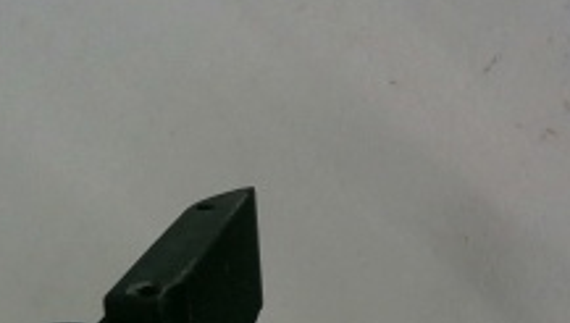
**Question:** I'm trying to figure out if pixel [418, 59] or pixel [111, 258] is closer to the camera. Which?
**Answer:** Pixel [418, 59]

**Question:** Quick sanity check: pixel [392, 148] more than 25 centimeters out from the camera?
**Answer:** No

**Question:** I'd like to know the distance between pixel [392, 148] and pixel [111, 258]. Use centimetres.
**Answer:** 10.0 centimeters

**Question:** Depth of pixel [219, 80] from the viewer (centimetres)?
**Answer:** 19.0 centimeters

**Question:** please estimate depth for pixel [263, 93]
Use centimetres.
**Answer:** 18.5 centimeters

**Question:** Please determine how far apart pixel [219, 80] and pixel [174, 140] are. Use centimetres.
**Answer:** 2.4 centimeters

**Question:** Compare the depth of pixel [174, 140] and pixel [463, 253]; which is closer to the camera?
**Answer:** Pixel [463, 253]

